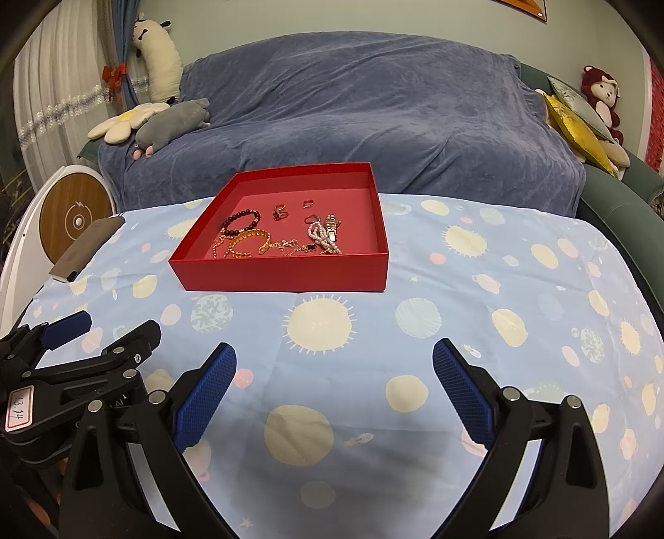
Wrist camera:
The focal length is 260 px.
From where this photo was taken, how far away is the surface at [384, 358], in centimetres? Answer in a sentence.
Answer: The surface at [384, 358] appears at a camera distance of 20.8cm.
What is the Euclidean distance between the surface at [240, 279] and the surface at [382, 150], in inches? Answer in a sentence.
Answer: The surface at [382, 150] lies at a distance from the surface at [240, 279] of about 26.4in.
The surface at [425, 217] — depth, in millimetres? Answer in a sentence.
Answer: From where the picture was taken, the surface at [425, 217] is about 360mm away.
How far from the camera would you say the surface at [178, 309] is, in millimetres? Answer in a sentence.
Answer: The distance between the lens and the surface at [178, 309] is 256mm.
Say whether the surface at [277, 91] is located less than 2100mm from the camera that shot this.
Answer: yes
